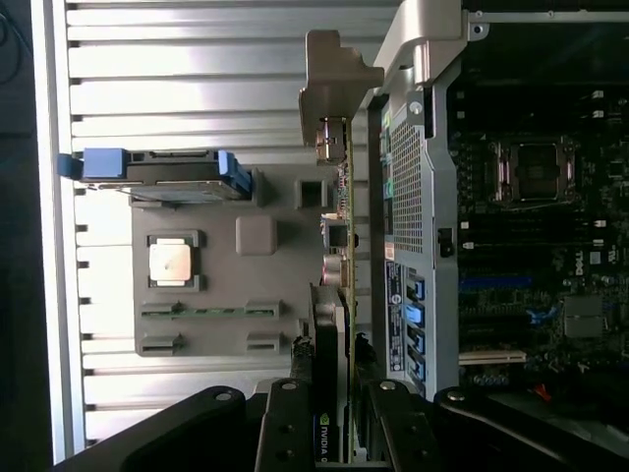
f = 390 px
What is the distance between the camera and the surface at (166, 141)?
16.7 inches.
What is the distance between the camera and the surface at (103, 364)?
16.9 inches.
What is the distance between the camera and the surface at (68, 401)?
16.9 inches.
